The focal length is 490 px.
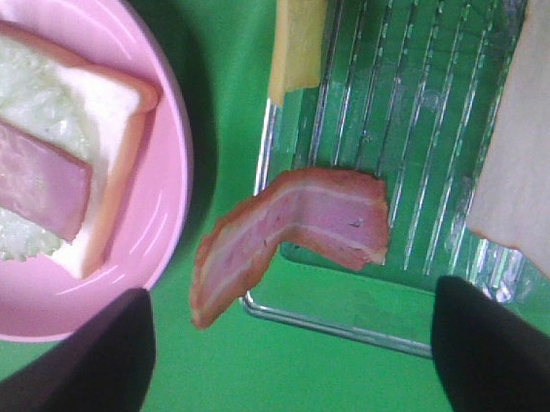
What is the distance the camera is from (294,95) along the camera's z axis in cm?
23.2

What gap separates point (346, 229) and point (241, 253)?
0.235 feet

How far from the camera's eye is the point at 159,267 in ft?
0.783

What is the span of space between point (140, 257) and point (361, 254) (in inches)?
4.61

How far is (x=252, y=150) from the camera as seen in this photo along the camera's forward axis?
0.802 ft

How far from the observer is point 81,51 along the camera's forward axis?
0.798 feet

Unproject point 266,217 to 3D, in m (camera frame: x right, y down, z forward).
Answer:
(-0.004, 0.005, 0.204)

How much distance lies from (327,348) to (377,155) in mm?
110

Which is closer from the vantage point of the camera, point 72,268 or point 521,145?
point 521,145

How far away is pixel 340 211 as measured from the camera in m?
0.241

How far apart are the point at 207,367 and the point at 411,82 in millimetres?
193

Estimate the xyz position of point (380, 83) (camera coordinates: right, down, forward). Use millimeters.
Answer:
(49, -57, 224)

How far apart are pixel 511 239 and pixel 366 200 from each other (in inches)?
2.71

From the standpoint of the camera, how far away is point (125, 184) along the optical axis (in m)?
0.253

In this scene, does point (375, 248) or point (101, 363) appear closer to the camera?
point (101, 363)

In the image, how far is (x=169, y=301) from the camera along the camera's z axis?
0.279 metres

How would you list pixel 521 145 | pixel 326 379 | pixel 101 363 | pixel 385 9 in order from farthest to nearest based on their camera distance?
pixel 326 379
pixel 385 9
pixel 521 145
pixel 101 363

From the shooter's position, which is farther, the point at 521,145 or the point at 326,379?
the point at 326,379

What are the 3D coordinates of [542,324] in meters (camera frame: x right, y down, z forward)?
(0.131, 0.058, 0.240)

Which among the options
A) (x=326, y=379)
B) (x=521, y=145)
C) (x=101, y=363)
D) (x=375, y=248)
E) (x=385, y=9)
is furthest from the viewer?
(x=326, y=379)

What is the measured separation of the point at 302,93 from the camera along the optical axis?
0.231m

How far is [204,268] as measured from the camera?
6.67 inches

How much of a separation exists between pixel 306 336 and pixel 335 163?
98 mm
